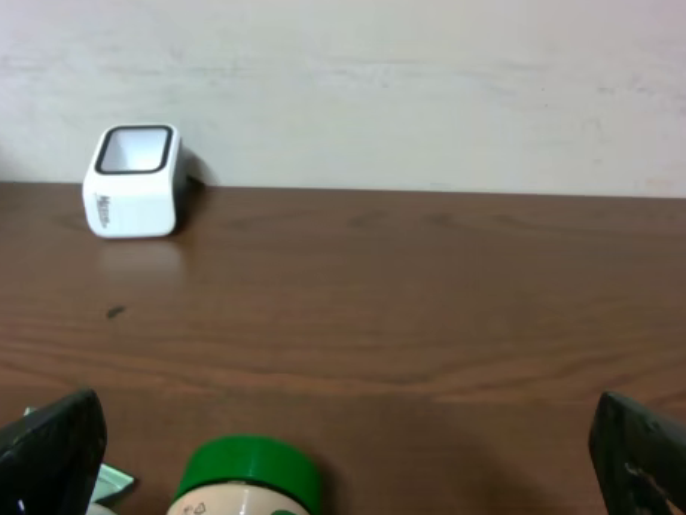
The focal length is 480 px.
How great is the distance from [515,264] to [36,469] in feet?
1.488

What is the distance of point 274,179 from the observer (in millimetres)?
625

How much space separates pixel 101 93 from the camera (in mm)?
576

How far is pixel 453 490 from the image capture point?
26.5cm

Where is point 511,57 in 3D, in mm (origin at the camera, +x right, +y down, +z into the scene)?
(189, -224, 540)

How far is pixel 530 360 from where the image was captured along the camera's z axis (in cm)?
35.5

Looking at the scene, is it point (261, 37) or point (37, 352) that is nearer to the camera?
point (37, 352)

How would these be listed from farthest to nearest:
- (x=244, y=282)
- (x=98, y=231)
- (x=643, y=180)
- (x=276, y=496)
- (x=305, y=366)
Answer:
1. (x=643, y=180)
2. (x=98, y=231)
3. (x=244, y=282)
4. (x=305, y=366)
5. (x=276, y=496)

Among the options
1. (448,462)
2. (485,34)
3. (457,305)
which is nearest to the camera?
(448,462)

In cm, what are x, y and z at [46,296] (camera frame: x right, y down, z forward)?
(-25.6, 3.4, 41.4)

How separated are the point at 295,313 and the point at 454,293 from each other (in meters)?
0.141

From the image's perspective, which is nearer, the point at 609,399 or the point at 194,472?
the point at 609,399

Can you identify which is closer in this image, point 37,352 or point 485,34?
point 37,352

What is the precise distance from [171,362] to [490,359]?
23.2cm

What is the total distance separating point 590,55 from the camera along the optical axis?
0.536m

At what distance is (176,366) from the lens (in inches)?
13.57

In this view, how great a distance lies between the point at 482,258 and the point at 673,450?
420mm

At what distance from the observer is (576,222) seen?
1.814ft

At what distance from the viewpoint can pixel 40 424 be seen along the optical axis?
0.079m

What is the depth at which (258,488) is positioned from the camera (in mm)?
194

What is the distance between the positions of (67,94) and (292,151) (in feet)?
0.913

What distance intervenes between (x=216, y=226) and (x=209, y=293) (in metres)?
0.130

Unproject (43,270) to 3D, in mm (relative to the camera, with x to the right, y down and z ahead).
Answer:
(-282, 12, 451)
